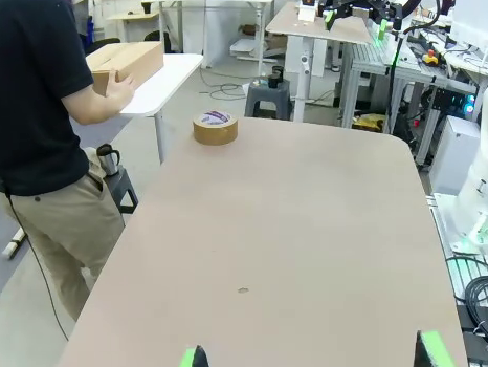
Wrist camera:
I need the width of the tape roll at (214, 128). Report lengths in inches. roughly 4.1 inches
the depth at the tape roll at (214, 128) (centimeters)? About 86.4 centimeters from the camera.
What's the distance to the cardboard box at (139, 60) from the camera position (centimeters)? Roughly 113.6 centimeters from the viewpoint.
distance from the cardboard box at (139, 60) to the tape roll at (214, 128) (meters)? About 0.540 meters, straight-line.
